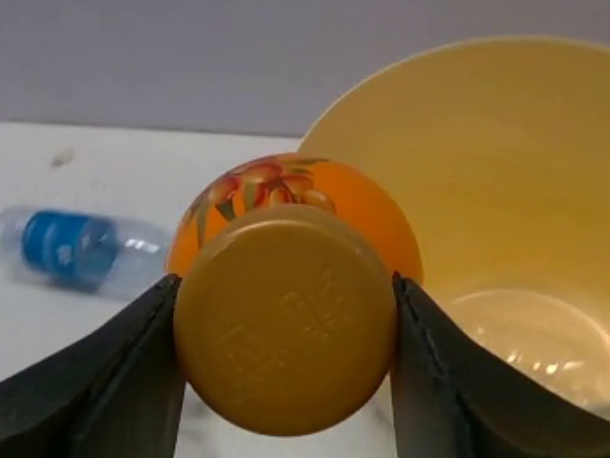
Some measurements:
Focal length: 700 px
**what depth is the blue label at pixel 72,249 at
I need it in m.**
0.643

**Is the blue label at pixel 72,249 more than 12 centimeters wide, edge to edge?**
no

